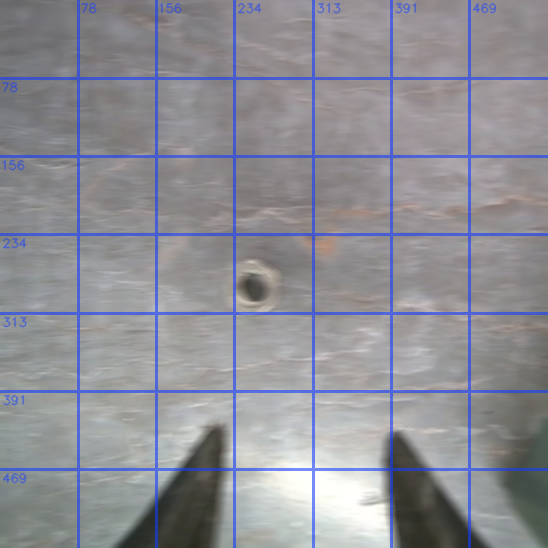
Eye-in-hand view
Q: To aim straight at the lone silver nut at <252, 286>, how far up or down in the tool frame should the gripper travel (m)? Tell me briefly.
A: Nudge it 0.011 meters up.
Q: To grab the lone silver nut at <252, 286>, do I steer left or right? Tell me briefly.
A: Easy: left.
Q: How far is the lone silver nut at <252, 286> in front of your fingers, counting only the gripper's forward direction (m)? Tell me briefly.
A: It's 0.076 meters.
